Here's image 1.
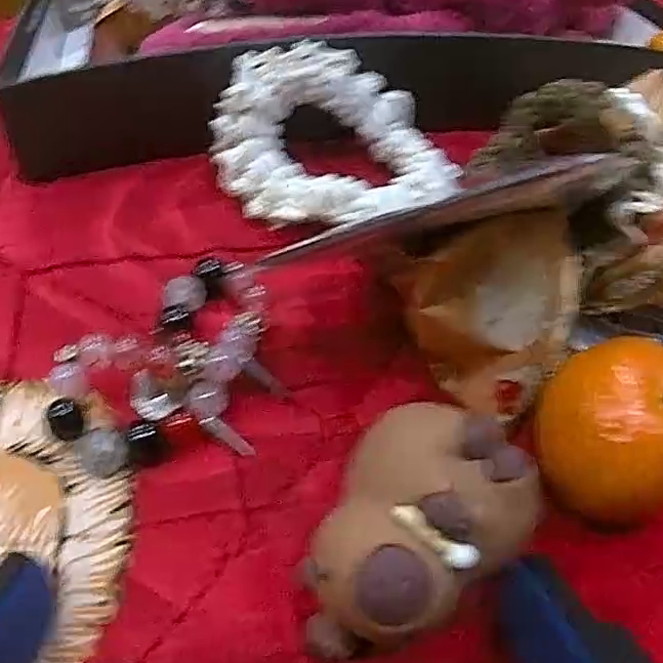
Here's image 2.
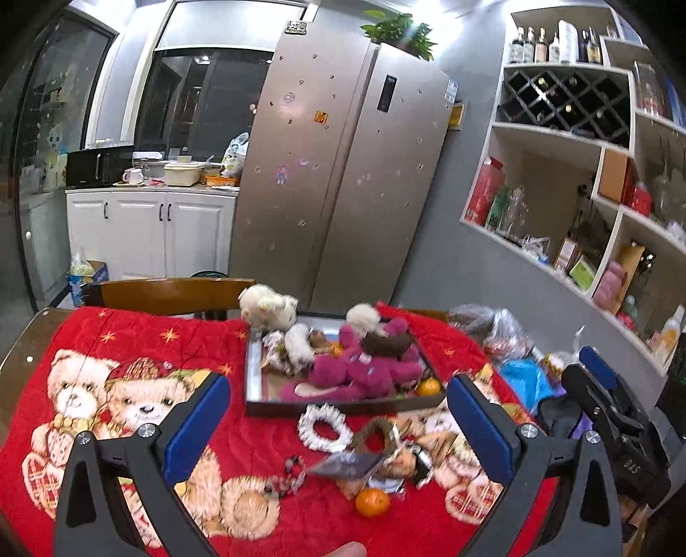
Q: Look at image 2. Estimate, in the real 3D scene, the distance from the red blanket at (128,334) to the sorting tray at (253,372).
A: 24.1 centimeters
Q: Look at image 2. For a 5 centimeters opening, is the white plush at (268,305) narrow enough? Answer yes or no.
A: no
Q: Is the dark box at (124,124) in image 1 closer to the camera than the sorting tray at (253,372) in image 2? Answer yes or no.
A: yes
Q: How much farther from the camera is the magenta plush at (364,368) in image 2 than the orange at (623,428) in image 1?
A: 26.5 centimeters
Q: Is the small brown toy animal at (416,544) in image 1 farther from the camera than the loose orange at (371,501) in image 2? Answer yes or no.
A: no
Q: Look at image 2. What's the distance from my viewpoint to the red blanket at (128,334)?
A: 34.4 centimeters
